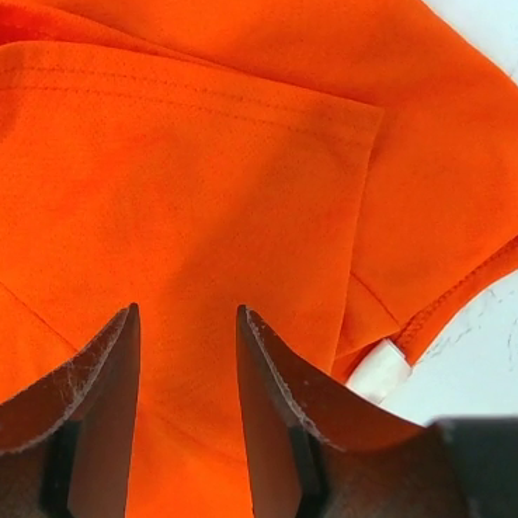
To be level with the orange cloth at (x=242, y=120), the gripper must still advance 7.6cm.
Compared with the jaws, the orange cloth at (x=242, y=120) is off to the right.
